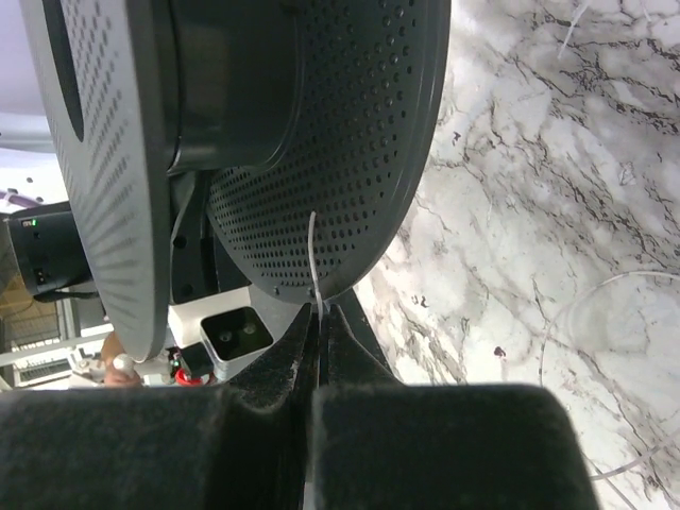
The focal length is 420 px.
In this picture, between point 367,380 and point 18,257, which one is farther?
point 18,257

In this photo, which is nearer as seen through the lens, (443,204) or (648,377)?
(648,377)

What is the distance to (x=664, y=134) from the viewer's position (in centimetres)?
18.6

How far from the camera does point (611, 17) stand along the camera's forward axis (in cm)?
19.6

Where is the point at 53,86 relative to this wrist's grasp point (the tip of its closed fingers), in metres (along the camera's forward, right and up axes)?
(0.007, -0.104, 0.085)

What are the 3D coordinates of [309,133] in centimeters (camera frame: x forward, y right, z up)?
(13.5, -1.1, 4.1)

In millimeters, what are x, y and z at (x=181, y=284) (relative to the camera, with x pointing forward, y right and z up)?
(256, -100, -16)

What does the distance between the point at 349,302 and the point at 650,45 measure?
0.341 meters

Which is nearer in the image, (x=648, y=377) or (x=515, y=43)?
(x=648, y=377)

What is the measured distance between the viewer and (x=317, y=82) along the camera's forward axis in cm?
12.6

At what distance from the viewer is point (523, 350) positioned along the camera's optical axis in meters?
0.273

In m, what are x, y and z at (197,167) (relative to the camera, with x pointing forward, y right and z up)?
(0.151, -0.053, 0.033)

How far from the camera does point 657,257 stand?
0.197 metres

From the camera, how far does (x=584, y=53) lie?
0.684 feet

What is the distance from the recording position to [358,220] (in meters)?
0.125

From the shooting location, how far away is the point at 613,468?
233 millimetres

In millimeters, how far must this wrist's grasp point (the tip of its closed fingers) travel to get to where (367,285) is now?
277

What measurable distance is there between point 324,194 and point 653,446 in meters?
0.218

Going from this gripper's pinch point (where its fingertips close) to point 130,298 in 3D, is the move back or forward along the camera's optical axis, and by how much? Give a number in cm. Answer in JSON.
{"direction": "back", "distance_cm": 3.8}

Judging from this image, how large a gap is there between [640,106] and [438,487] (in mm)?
227

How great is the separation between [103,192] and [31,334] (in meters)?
2.537

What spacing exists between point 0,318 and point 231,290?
2.386 meters

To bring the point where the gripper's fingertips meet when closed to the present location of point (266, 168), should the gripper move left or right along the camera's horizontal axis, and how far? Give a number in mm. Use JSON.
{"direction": "left", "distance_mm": 25}

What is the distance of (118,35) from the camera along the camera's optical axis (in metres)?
0.061

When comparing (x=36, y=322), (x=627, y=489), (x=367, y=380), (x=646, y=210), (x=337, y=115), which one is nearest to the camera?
(x=367, y=380)

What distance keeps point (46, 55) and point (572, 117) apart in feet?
0.793

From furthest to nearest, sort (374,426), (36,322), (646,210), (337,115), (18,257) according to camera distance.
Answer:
(36,322)
(18,257)
(646,210)
(337,115)
(374,426)
